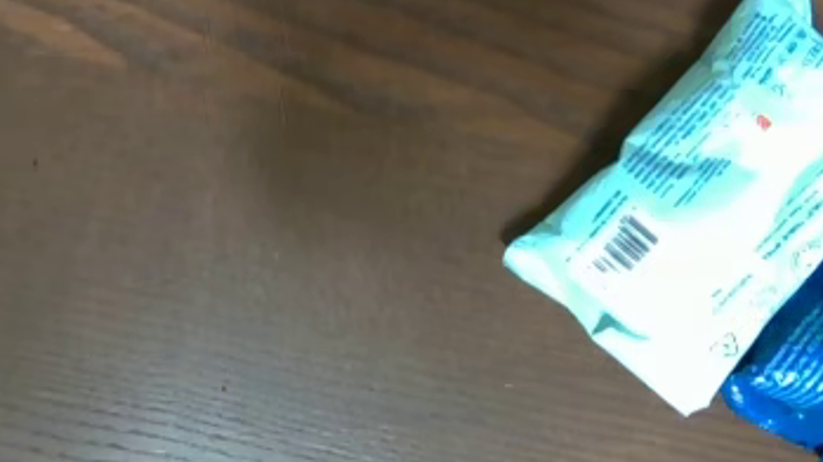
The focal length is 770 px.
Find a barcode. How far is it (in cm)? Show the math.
Pixel: (633, 239)
Edges: (599, 271), (644, 226)
Size in pixels = sqrt((644 - 599)^2 + (271 - 226)^2) = 64 px
True size: about 2.0 cm
Depth = focal length * true size / size in pixels = 770 * 2.0 / 64 = 24.1 cm
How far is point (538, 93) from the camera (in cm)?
26.6
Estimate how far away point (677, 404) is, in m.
0.26
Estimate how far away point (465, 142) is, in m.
0.27
